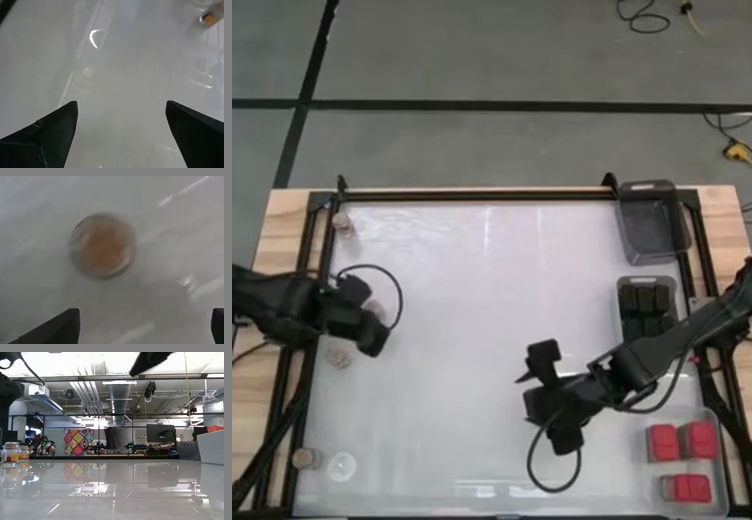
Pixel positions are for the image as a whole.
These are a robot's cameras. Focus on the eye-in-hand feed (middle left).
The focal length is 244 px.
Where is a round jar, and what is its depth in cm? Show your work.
Position in the image: (104, 247)
Edges: (69, 246), (135, 246)
Span in the image = 135 − 69 = 66 px
True span ≈ 5.2 cm
Depth = focal length × true span ÷ span in the image = 244 × 5.2 ÷ 66 = 19.2 cm
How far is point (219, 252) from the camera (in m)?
0.197
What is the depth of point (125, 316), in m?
0.196
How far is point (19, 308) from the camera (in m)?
0.194
